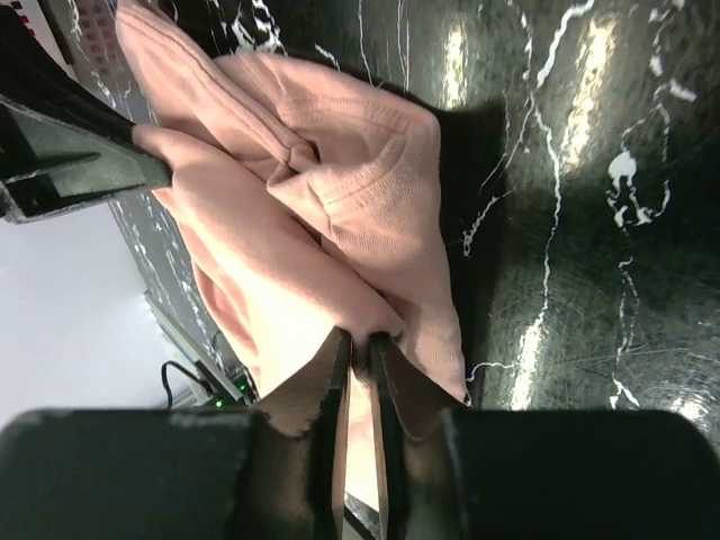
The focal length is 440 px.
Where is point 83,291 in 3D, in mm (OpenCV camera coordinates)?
(-483, 29, 751)

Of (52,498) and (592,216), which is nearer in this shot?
(52,498)

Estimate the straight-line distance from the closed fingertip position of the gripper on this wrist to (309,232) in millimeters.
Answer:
45

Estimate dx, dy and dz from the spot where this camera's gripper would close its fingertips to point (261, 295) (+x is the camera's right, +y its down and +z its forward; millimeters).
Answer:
(-38, -11, 21)

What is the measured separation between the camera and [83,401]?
2.802ft

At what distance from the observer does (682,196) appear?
0.096 metres

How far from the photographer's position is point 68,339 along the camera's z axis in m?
0.775

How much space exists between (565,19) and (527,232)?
0.056 m

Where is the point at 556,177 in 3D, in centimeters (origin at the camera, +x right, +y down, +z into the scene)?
(5.1, -2.6, 11.6)

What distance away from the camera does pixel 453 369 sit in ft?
0.561

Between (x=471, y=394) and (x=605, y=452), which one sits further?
(x=471, y=394)

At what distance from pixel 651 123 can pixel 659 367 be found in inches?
2.62

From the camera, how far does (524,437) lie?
34 millimetres

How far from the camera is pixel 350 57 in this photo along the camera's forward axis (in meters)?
0.149

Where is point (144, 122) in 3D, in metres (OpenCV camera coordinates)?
(-0.172, -0.119, 0.341)

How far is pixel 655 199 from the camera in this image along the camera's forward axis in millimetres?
101

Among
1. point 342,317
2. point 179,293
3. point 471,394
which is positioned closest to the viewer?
point 342,317

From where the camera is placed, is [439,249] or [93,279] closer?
[439,249]

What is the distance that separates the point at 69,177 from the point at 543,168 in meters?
0.239

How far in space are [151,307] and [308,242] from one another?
75.7cm

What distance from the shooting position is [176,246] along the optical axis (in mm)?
458

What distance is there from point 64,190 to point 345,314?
0.650 feet

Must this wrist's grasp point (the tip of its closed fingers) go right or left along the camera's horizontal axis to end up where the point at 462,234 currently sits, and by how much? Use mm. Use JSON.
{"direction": "right", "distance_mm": 35}

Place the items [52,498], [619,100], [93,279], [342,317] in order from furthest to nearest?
1. [93,279]
2. [342,317]
3. [619,100]
4. [52,498]

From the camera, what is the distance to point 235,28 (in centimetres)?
19.1

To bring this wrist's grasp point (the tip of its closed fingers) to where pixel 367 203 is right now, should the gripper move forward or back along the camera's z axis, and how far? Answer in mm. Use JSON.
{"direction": "back", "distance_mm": 21}

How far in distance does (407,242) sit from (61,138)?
0.200 metres
